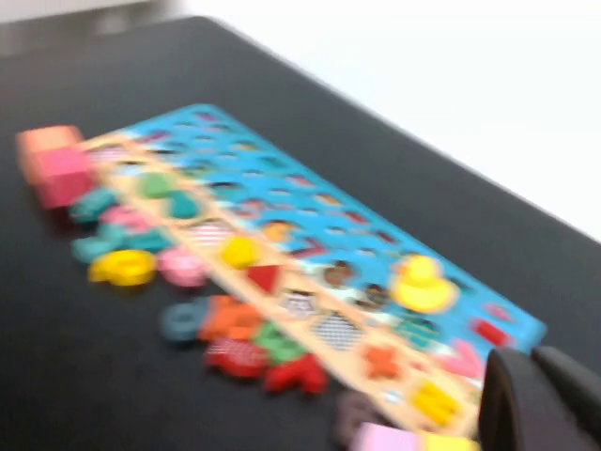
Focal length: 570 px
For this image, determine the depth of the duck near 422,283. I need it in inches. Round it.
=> The depth is 19in.
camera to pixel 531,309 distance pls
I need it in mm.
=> Depth: 512mm.
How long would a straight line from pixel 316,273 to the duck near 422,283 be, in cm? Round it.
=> About 9cm, straight-line.
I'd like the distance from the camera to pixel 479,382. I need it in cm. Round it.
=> About 43cm from the camera.
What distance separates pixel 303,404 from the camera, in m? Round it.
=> The depth is 0.39m.
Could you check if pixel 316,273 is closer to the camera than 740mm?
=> Yep.
